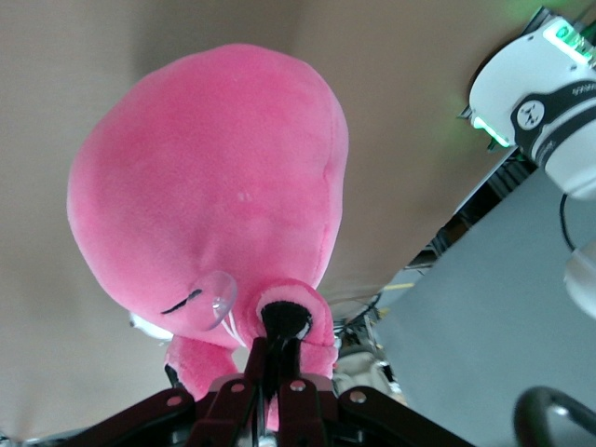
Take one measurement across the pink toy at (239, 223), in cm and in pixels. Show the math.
True size ~ 15.1 cm
Endpoints: (68, 213), (338, 229)
Size in the image = sqrt((338 - 68)**2 + (229 - 213)**2) = 270 px
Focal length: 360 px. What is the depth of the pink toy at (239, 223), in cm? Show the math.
Distance = focal length * true size / size in the image = 360 * 15.1 / 270 = 20.1 cm
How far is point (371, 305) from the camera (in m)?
1.291
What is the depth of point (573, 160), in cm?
45.1
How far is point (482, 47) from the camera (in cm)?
52.6
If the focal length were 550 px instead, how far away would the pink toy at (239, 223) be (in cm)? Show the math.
Distance = focal length * true size / size in the image = 550 * 15.1 / 270 = 30.8 cm
